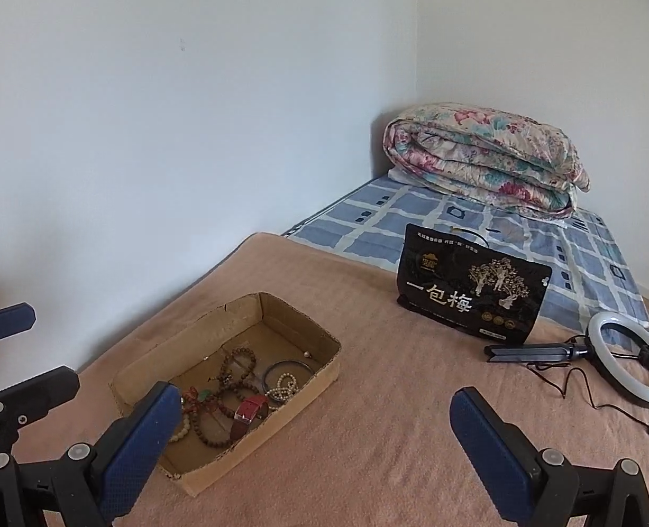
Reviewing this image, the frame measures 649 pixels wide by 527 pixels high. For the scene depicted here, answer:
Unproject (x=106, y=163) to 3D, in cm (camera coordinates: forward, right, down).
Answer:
(37.6, -31.1, -15.2)

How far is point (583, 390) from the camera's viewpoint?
367mm

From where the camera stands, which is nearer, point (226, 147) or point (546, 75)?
point (226, 147)

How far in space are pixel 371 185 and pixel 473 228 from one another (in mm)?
416

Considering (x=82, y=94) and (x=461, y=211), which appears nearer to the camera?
(x=82, y=94)

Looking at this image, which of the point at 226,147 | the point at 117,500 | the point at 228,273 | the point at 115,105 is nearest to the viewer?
the point at 117,500

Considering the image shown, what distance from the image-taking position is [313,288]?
1.913ft

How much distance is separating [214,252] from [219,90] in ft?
1.047

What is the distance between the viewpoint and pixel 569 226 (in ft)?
3.149

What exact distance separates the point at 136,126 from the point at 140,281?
258 millimetres

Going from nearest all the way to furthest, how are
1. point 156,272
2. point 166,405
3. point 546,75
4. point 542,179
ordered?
point 166,405 → point 156,272 → point 542,179 → point 546,75

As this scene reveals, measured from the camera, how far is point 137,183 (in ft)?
1.432

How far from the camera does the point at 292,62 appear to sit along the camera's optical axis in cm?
64.3

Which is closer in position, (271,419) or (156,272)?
(271,419)

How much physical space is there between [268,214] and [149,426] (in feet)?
2.286

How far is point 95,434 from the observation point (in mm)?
306

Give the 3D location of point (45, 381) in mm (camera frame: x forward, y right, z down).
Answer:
(100, -127, 51)

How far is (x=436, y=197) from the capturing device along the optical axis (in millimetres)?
1042

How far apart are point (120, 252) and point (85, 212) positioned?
0.307 ft

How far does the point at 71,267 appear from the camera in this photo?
1.213ft

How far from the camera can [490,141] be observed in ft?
2.953

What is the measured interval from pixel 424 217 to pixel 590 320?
535 mm

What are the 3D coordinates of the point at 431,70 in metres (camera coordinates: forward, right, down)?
(1.285, 0.510, -0.922)
